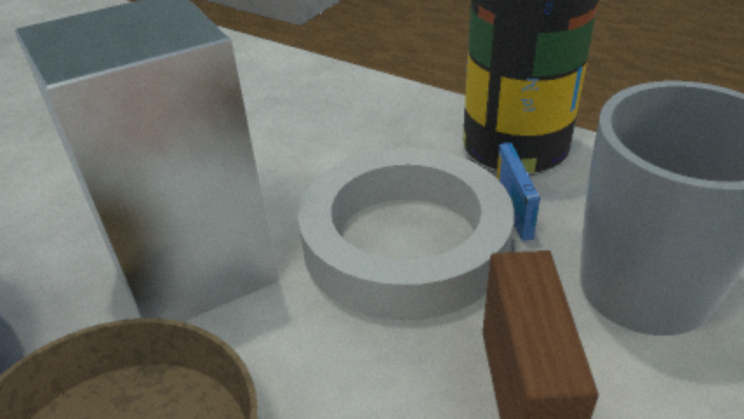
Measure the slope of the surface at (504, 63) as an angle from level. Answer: about 90 degrees
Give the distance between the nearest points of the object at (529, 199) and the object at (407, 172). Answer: about 0.6 cm
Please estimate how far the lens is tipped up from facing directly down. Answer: about 51 degrees
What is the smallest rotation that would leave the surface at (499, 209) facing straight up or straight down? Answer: about 0 degrees
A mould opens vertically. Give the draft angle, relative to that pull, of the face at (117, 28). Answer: about 90 degrees
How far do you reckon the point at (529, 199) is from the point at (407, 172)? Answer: about 7.2 cm
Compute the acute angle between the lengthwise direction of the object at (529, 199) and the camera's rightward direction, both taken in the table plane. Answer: about 82 degrees
